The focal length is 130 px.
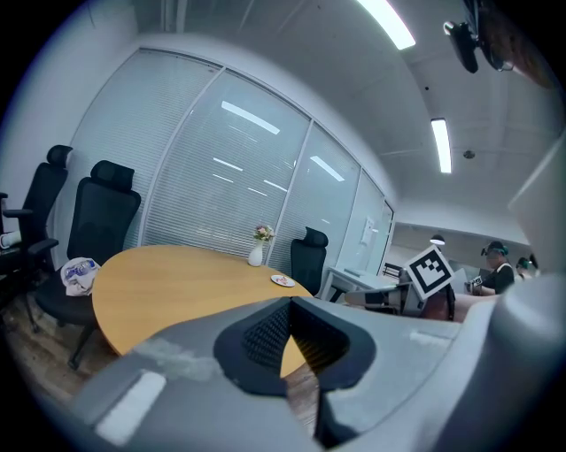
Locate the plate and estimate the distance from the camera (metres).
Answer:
(283, 280), 0.785 metres

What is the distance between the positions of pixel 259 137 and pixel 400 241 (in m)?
4.524

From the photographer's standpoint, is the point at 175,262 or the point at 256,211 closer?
the point at 175,262

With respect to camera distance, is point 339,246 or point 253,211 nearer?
point 253,211

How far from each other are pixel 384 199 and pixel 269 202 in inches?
100.93

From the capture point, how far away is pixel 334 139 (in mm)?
1466

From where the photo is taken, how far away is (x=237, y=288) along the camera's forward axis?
541 mm

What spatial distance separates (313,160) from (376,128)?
1796mm

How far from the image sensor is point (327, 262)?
5.425 ft

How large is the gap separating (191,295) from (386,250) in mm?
3720

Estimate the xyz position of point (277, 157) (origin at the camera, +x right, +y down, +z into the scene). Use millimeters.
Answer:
(-51, -645, 1167)

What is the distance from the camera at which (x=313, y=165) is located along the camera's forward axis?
4.439 ft

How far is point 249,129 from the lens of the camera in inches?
39.71

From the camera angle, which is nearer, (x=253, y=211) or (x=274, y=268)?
(x=253, y=211)

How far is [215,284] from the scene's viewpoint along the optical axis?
51.4 cm

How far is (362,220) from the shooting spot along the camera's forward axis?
1.976m

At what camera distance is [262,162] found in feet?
3.640

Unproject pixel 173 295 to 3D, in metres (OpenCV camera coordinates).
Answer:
(-0.355, 0.224, 0.331)
